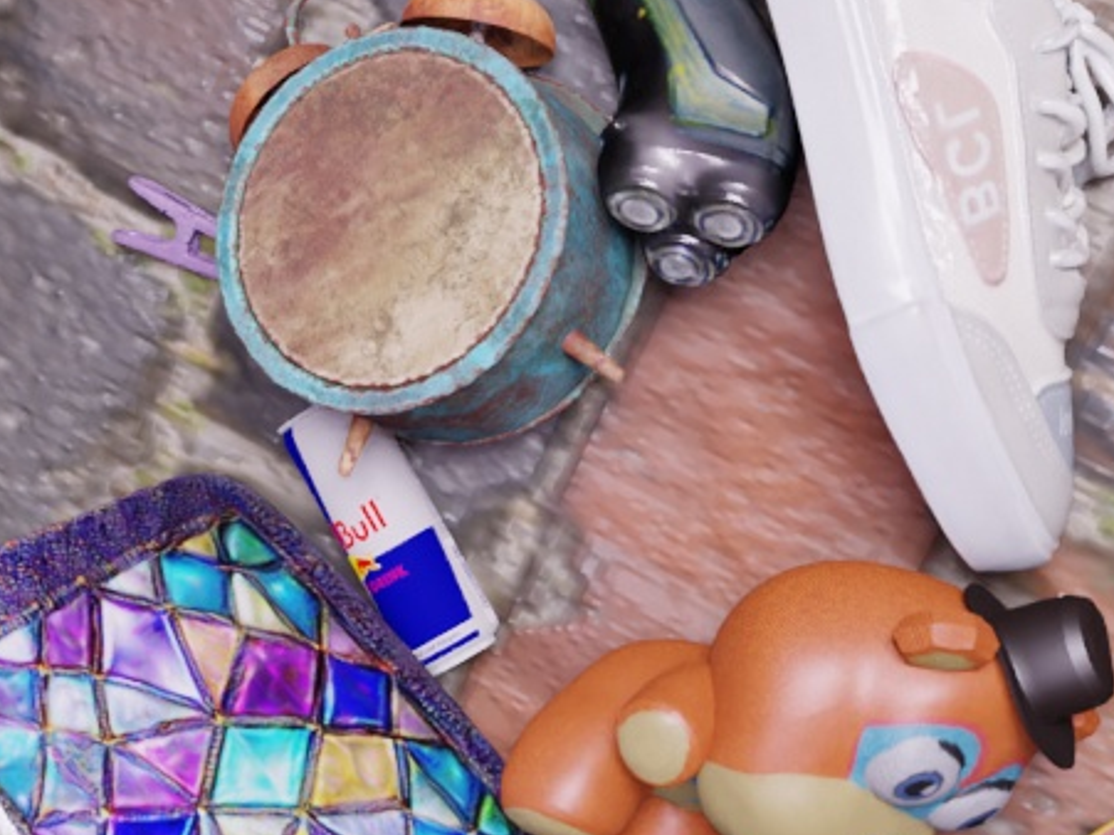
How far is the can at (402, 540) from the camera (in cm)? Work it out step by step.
Endpoints: (315, 407), (466, 662)
True span ≈ 9.5 cm
Span in the image = √((466 - 315)² + (662 - 407)²) = 296 px
Focal length ≈ 2270 px
Depth = focal length × true span / span in the image = 2270 × 9.5 / 296 = 72.9 cm
